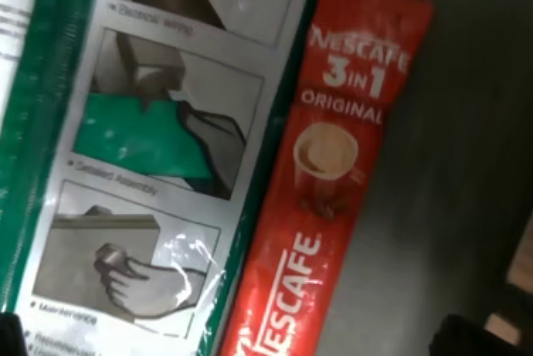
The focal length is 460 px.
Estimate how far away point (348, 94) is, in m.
0.141
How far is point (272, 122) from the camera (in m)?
0.148
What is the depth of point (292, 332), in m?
0.149
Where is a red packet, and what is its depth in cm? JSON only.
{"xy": [370, 21], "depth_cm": 13.9}
